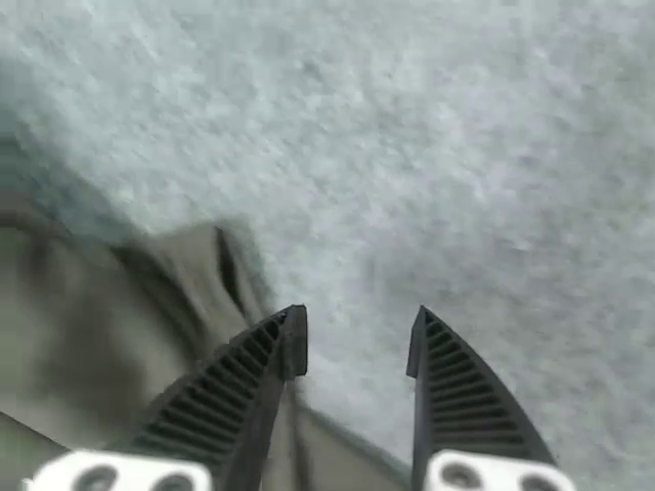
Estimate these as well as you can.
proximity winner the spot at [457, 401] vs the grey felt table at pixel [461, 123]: spot at [457, 401]
